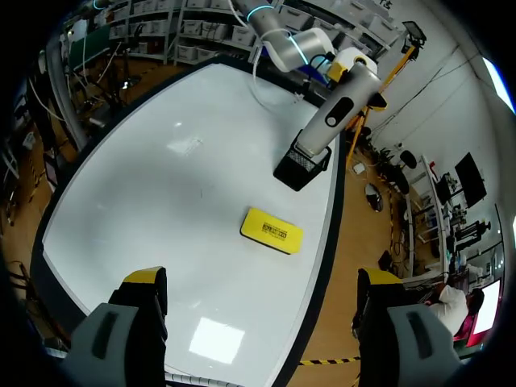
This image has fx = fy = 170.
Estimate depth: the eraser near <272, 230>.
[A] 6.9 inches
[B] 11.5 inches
[B] 11.5 inches
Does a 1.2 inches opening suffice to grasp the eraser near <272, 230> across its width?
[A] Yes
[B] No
[B] No
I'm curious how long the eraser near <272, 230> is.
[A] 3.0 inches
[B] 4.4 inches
[B] 4.4 inches
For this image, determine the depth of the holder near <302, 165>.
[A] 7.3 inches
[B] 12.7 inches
[B] 12.7 inches
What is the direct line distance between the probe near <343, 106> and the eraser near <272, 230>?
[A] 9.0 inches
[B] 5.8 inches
[A] 9.0 inches
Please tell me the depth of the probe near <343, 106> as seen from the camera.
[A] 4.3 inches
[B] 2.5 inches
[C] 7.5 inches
[C] 7.5 inches
